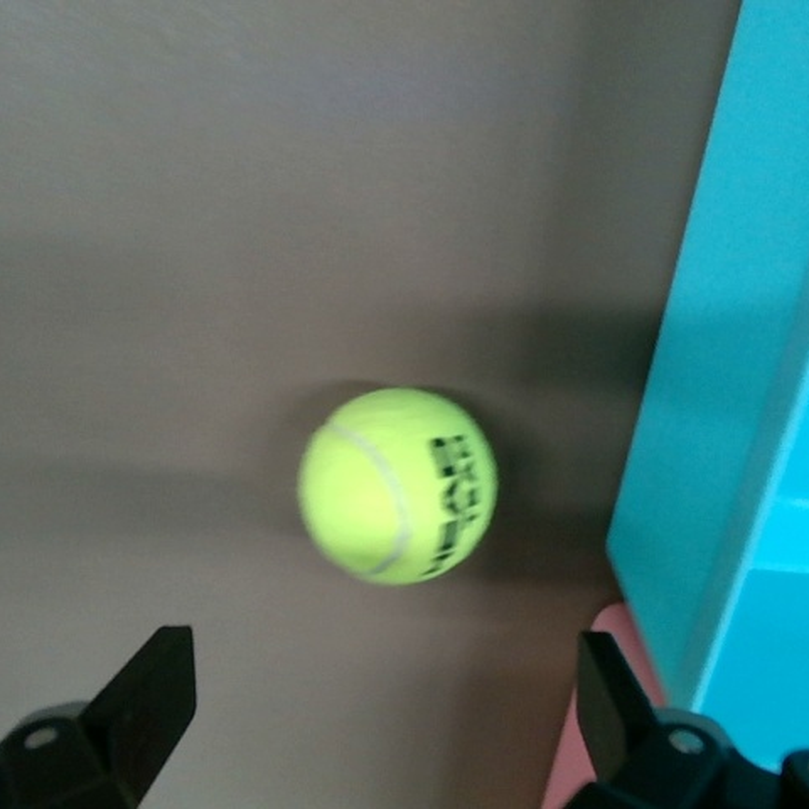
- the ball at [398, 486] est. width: 7 centimeters
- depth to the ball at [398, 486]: 20 centimeters
